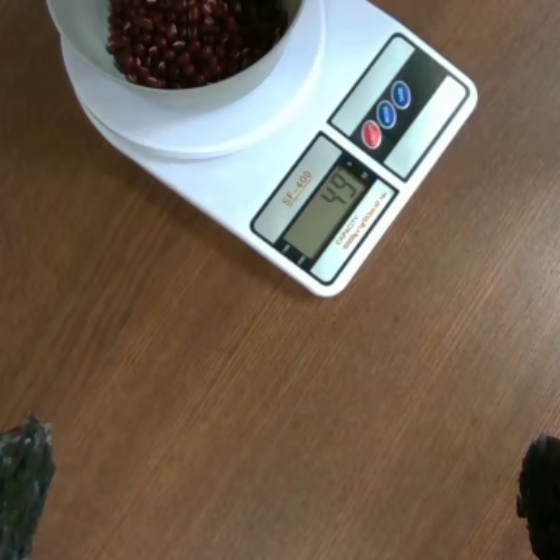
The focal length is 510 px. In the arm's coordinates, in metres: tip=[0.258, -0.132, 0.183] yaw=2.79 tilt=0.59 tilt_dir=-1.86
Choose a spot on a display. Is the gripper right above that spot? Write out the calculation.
Display: pixel (341, 192)
Going straight down, the gripper lands at: (306, 384)
Gap right in the image ~ 0.018 m
Gap up in the image ~ 0.107 m
Image right, in the arm's axes = (cos(yaw), sin(yaw)) = (cos(2.79), sin(2.79)) = (-0.939, 0.344)
Image up, in the arm's axes = (-sin(yaw), cos(yaw)) = (-0.344, -0.939)
Move = gap right * image right + gap up * image up = 0.018 * (-0.939, 0.344) + 0.107 * (-0.344, -0.939) = (-0.054, -0.094) m
Target = tip + move = (0.258, -0.132) + (-0.054, -0.094) = (0.204, -0.226) m
Length of the move = sqrt((-0.054)**2 + (-0.094)**2) = 0.108 m
Lined up (within 0.02 m)? 0.108 >= 0.02, so no
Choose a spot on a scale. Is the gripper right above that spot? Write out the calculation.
Scale: pixel (302, 161)
Going straight down, the gripper lands at: (306, 384)
Gap right in the image ~ -0.004 m
Gap up in the image ~ 0.123 m
Image right, in the arm's axes = (cos(yaw), sin(yaw)) = (cos(2.79), sin(2.79)) = (-0.939, 0.344)
Image up, in the arm's axes = (-sin(yaw), cos(yaw)) = (-0.344, -0.939)
Move = gap right * image right + gap up * image up = -0.004 * (-0.939, 0.344) + 0.123 * (-0.344, -0.939) = (-0.039, -0.117) m
Target = tip + move = (0.258, -0.132) + (-0.039, -0.117) = (0.219, -0.249) m
Length of the move = sqrt((-0.039)**2 + (-0.117)**2) = 0.123 m
Lined up (within 0.02 m)? 0.123 >= 0.02, so no
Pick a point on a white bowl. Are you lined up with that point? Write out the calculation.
White bowl: pixel (73, 30)
Going straight down, the gripper lands at: (306, 384)
Gap right in the image ~ -0.109 m
Gap up in the image ~ 0.166 m
Image right, in the arm's axes = (cos(yaw), sin(yaw)) = (cos(2.79), sin(2.79)) = (-0.939, 0.344)
Image up, in the arm's axes = (-sin(yaw), cos(yaw)) = (-0.344, -0.939)
Move = gap right * image right + gap up * image up = -0.109 * (-0.939, 0.344) + 0.166 * (-0.344, -0.939) = (0.045, -0.193) m
Target = tip + move = (0.258, -0.132) + (0.045, -0.193) = (0.303, -0.325) m
Length of the move = sqrt(0.045**2 + (-0.193)**2) = 0.198 m
Lined up (within 0.02 m)? 0.198 >= 0.02, so no
